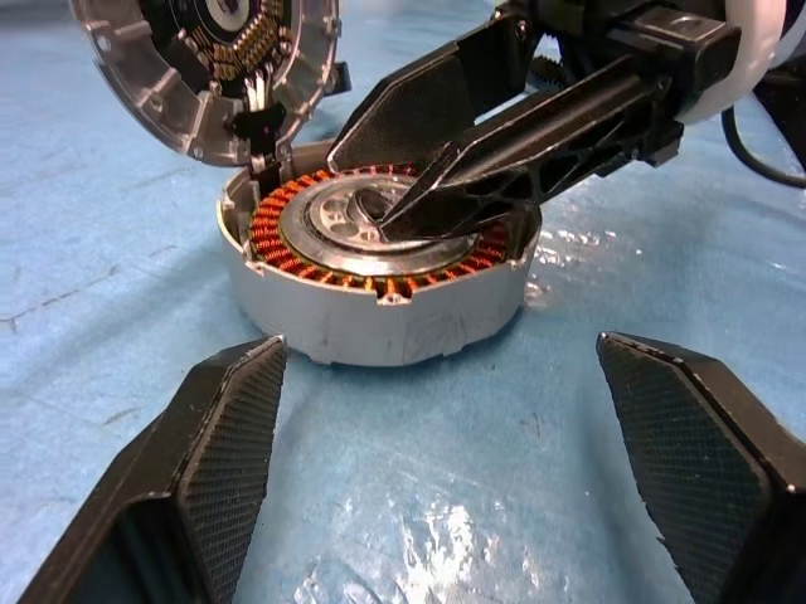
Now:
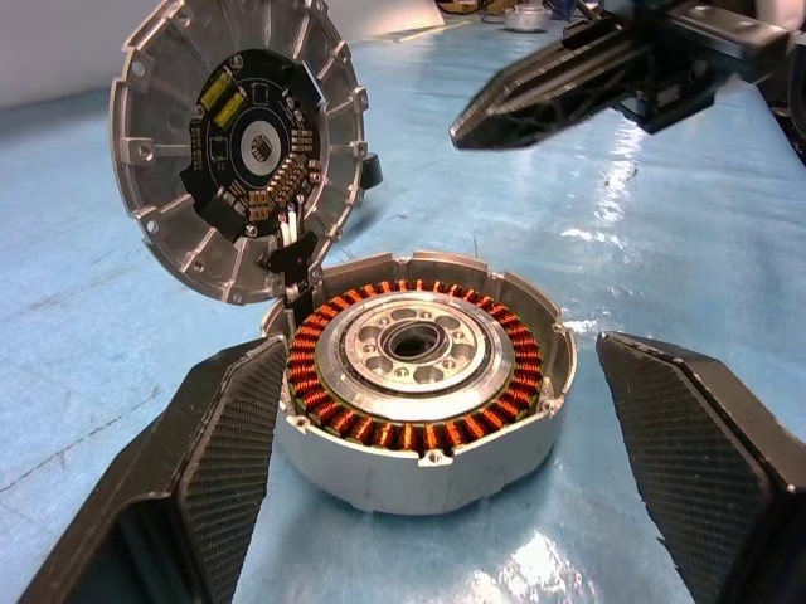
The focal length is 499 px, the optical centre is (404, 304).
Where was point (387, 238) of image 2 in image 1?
hidden
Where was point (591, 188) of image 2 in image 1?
hidden
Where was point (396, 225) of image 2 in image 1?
hidden
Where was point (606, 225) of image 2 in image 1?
hidden
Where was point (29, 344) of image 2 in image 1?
out of view
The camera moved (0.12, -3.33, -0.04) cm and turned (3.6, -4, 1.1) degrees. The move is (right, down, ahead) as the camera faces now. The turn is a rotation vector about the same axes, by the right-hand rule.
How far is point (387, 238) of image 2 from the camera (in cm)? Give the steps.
Match in image 1: hidden, so can't triangulate
Depth by eye ~ 29.4 cm
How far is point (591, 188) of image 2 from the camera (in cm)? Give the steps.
Match in image 1: hidden, so can't triangulate
Depth by eye ~ 35.2 cm
